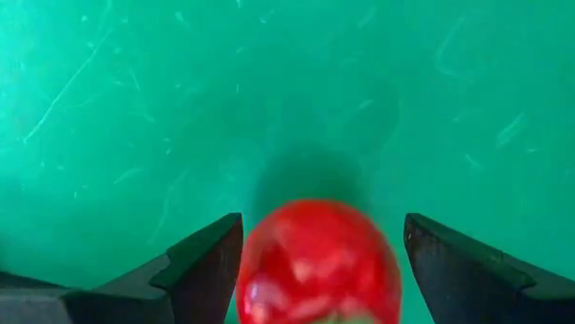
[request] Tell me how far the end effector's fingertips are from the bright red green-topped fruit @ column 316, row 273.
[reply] 0.017 metres
